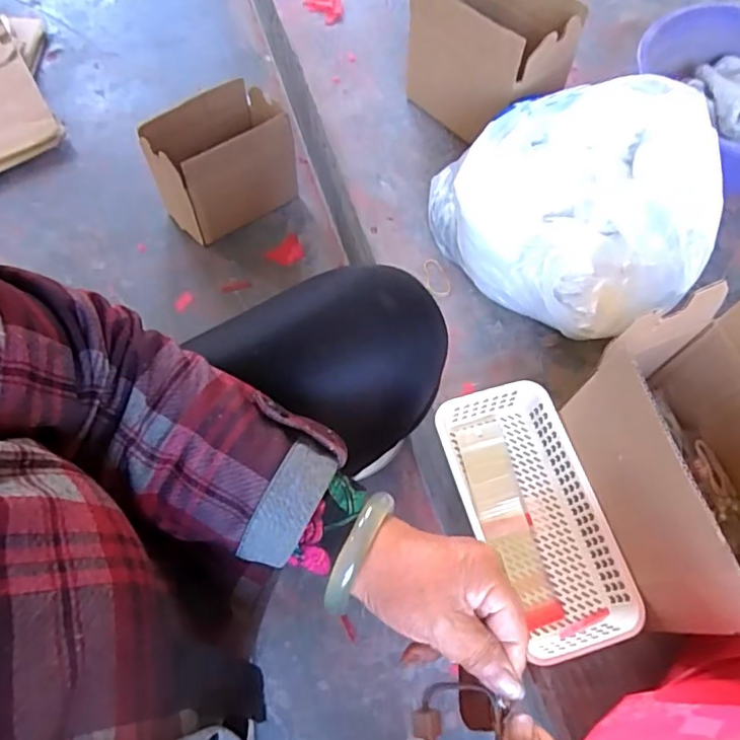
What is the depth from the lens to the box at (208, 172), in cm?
95.5
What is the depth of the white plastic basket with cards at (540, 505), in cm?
60.0
